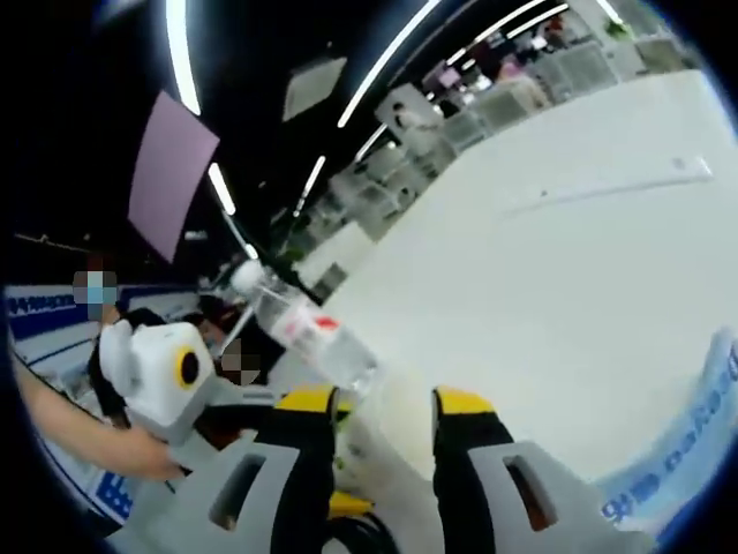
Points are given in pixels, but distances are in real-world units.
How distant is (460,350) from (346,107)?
5032mm

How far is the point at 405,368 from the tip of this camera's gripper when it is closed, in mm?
108

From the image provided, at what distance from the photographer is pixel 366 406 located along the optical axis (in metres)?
0.23

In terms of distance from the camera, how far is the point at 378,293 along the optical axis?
0.43 metres

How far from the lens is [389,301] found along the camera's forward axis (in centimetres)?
37.4

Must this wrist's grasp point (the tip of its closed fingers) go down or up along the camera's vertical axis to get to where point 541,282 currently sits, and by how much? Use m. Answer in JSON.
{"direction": "up", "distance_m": 0.055}

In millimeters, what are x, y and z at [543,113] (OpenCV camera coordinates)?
(512, -531, 505)

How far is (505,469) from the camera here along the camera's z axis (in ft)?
0.16

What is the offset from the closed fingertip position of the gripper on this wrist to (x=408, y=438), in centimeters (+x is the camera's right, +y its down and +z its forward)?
(1.0, 6.6, 3.4)

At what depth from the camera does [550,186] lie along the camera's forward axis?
0.26m

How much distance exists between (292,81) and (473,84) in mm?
2314

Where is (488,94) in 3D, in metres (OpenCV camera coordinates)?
(0.889, -1.561, 1.442)

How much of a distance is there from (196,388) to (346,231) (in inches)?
81.16

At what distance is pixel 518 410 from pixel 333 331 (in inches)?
6.96

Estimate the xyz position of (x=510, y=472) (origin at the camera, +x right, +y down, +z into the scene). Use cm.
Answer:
(3.8, 5.6, 4.8)

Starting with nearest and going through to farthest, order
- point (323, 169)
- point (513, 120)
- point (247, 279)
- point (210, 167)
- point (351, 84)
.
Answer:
1. point (247, 279)
2. point (210, 167)
3. point (513, 120)
4. point (351, 84)
5. point (323, 169)

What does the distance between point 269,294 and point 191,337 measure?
10.0cm

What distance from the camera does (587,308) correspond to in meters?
0.12

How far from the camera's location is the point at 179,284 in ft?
10.70

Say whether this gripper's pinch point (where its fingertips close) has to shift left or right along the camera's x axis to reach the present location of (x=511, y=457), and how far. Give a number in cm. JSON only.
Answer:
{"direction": "right", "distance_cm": 2.8}

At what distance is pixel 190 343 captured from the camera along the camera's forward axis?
11.8cm

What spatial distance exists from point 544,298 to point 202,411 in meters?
0.28

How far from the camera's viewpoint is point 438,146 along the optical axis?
2853mm

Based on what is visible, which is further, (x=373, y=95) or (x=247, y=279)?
(x=373, y=95)

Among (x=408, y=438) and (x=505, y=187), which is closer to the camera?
(x=408, y=438)

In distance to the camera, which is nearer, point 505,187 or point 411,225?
point 505,187

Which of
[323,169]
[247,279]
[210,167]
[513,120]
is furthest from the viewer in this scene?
[323,169]
